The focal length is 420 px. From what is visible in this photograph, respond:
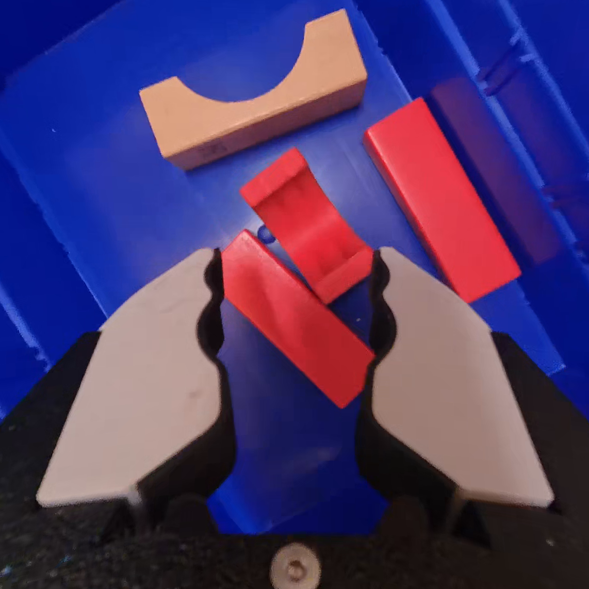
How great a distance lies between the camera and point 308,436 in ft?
0.696

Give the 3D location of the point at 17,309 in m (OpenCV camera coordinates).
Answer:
(-0.108, 0.006, 0.163)

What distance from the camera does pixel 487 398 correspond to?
0.248 feet

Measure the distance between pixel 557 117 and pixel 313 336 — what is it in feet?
0.400

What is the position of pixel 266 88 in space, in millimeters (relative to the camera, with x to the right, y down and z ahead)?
(-13, -99, 197)

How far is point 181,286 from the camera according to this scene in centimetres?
10.5

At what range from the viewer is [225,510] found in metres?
0.216

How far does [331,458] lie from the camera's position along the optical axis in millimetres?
212

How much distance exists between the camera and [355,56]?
0.166 metres

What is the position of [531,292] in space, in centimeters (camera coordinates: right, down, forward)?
(11.1, -0.1, 19.3)

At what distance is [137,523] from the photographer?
6.5 cm

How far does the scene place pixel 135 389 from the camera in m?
0.078

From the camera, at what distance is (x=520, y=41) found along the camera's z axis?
0.395 feet

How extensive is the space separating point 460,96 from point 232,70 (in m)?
0.106
